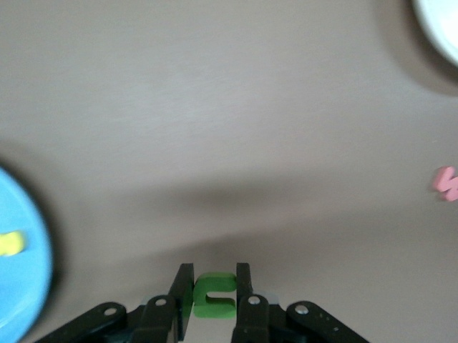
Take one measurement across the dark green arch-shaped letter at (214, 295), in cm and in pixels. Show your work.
Real span ≈ 2.4 cm
Edges: (214, 272), (214, 317)
Span in the image = 317 - 272 = 45 px
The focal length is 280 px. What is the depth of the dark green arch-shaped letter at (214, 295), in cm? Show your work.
Depth = focal length · real span / span in the image = 280 · 2.4 / 45 = 14.9 cm
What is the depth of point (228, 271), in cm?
26.2
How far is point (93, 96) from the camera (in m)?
0.236
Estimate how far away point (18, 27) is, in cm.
22.5
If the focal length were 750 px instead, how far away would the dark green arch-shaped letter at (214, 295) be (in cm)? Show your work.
Depth = focal length · real span / span in the image = 750 · 2.4 / 45 = 40.0 cm
